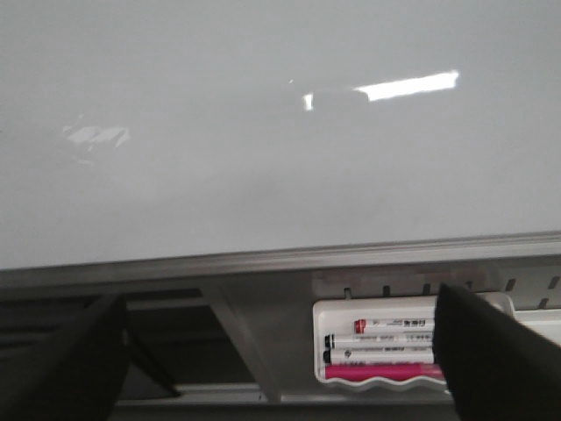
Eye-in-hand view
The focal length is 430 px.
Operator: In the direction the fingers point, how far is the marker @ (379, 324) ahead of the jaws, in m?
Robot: Still 0.271 m.
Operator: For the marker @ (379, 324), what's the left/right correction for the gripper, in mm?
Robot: Approximately 101 mm right.
